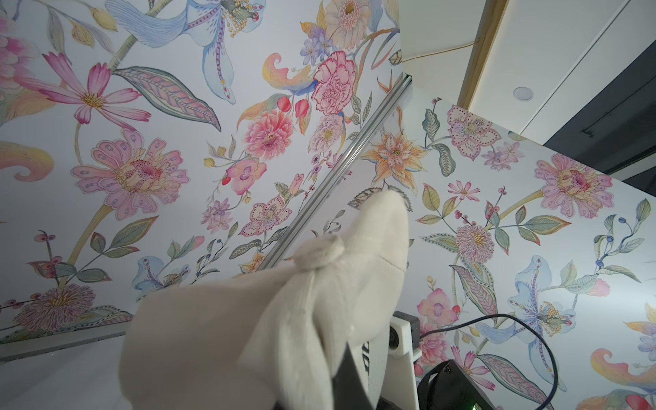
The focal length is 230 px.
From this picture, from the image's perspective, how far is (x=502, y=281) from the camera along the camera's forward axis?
1.959 feet

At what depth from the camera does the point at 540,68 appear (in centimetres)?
64.3

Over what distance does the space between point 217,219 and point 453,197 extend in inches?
25.96

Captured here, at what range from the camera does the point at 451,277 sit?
2.092 ft

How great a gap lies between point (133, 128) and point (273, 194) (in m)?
0.357

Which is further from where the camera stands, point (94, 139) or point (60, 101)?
point (94, 139)

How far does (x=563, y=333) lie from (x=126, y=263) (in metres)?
0.960

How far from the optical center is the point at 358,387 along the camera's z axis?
0.061 m

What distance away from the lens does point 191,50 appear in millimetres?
334

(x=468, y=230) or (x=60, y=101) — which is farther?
(x=468, y=230)

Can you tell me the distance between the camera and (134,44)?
0.286 m

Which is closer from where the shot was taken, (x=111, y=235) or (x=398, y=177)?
(x=111, y=235)

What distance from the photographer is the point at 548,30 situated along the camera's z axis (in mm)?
563

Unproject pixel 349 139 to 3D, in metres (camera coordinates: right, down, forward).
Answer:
(0.085, -0.195, 0.788)

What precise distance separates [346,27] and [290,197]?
0.441 m

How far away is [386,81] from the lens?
75.9 centimetres

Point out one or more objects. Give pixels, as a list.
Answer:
- cap (248,337)

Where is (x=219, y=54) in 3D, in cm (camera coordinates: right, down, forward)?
(-16.7, -21.6, 36.4)
